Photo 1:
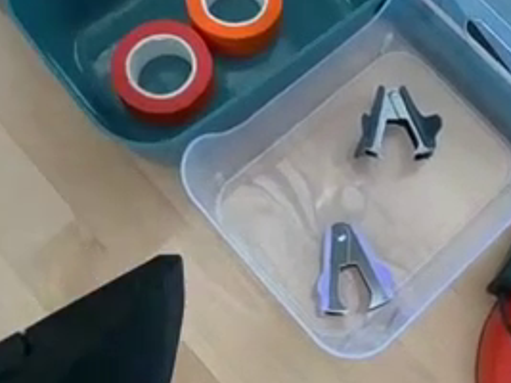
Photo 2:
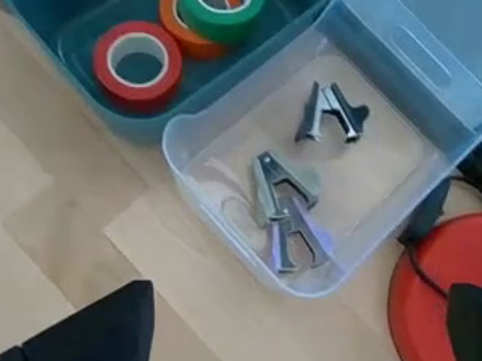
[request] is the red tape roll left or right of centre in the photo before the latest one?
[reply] left
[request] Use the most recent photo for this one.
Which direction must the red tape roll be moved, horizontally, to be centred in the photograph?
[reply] right
